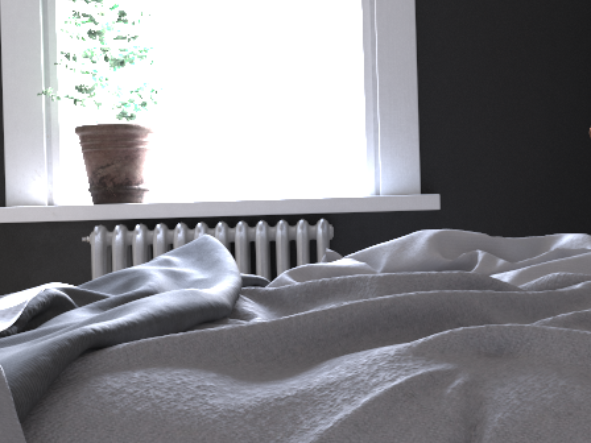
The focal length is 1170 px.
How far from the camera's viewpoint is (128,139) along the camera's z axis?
16.7 feet

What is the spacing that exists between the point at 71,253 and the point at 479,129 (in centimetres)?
194

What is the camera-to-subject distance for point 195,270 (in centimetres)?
247

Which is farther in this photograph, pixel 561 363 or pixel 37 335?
pixel 37 335

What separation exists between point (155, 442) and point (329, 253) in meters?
1.42

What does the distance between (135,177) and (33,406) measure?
3.83 m

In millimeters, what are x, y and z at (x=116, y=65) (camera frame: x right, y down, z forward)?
(-759, -668, 5045)

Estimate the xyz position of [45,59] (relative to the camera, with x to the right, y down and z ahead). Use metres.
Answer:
(-1.11, -0.72, 5.31)

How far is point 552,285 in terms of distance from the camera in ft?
6.95

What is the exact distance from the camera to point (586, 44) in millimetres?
5270

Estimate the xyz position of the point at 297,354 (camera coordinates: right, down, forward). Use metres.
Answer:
(0.00, 0.19, 1.65)

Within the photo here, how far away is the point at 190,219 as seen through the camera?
17.7ft

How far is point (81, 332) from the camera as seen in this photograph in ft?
4.84

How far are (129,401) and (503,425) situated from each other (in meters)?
0.43

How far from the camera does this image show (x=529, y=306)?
1889mm

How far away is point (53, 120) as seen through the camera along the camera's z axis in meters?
5.30

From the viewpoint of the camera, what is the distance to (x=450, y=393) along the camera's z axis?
1367 millimetres

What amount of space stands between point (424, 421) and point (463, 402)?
6cm

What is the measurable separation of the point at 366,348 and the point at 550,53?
3851mm
